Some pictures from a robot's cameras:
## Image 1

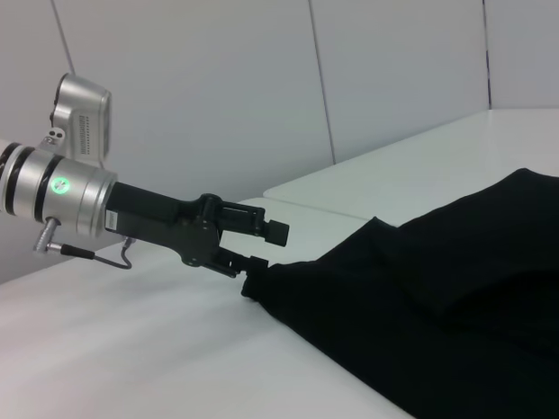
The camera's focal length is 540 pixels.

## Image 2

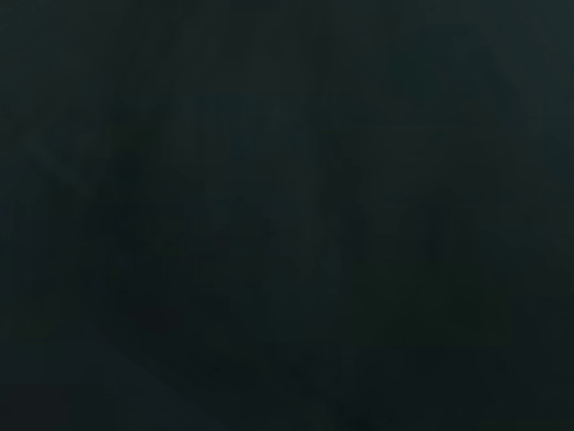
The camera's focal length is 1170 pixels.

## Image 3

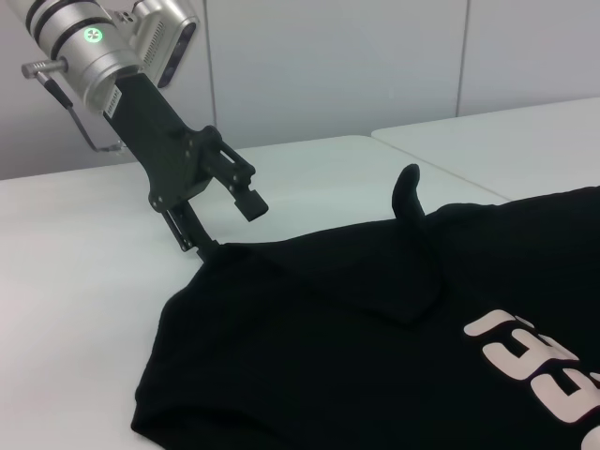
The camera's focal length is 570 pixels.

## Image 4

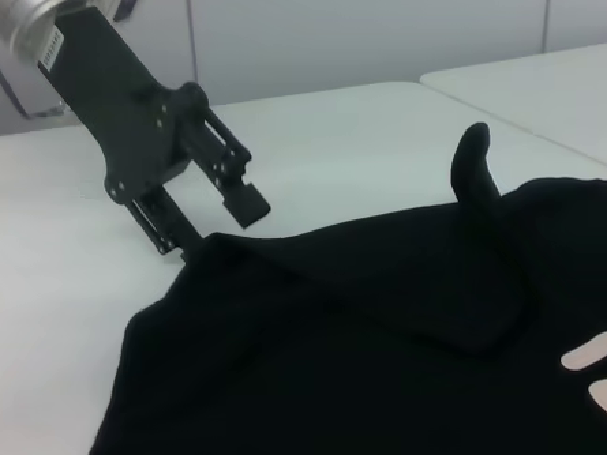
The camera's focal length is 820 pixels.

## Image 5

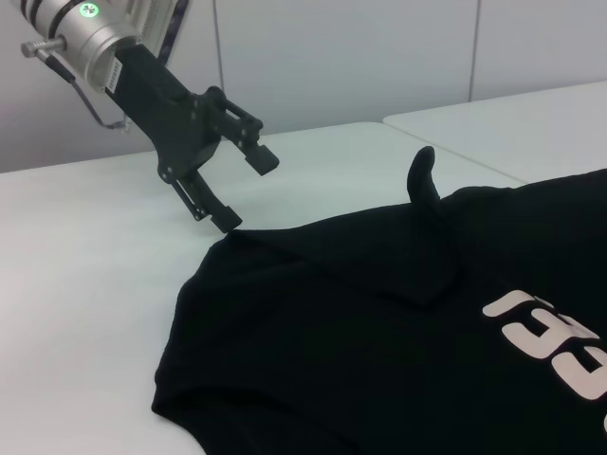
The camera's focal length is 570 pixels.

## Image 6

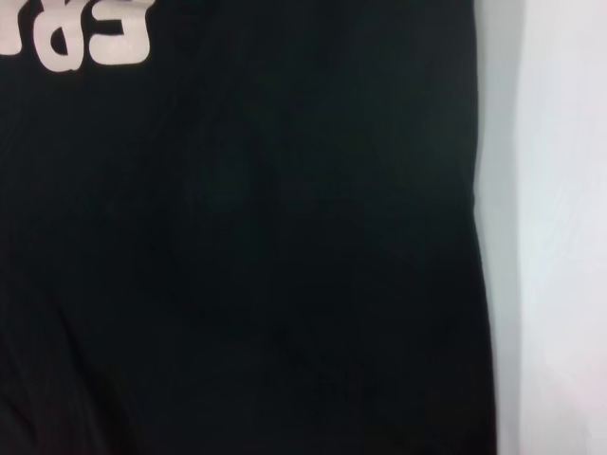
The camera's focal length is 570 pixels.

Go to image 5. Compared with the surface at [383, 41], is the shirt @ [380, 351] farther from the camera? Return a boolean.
false
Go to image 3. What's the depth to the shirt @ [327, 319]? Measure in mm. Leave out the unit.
403
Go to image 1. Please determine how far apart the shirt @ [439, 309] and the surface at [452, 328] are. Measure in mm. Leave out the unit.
30
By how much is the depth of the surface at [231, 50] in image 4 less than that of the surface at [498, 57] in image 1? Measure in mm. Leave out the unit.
289
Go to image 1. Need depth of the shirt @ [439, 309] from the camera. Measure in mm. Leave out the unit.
431
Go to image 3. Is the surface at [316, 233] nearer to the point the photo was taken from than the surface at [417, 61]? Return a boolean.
true
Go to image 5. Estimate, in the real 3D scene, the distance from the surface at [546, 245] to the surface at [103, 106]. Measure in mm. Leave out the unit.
574
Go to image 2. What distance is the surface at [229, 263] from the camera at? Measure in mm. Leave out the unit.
254
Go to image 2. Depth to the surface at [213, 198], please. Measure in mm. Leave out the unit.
258
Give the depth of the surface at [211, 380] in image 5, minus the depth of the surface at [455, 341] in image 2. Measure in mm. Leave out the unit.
97
